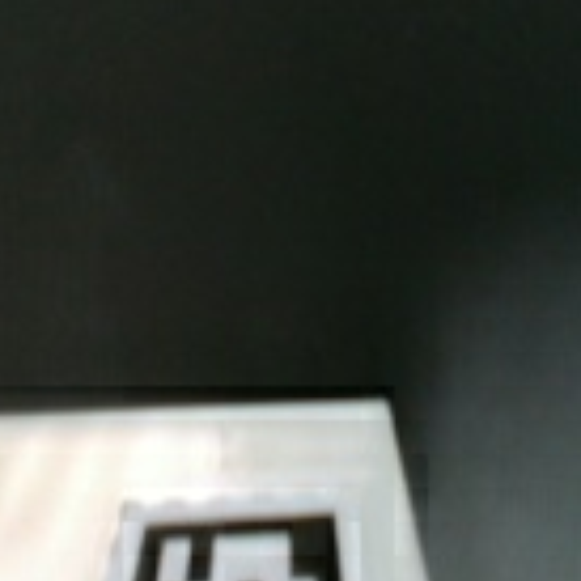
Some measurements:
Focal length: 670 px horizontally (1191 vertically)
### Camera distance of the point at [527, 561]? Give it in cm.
about 10.0 centimetres

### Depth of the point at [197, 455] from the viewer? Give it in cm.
about 8.8 centimetres

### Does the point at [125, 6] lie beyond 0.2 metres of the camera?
no

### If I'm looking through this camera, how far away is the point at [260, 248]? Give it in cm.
about 9.2 centimetres

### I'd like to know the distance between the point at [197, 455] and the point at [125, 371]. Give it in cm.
about 1.3 centimetres

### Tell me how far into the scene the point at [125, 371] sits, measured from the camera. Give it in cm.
about 9.3 centimetres

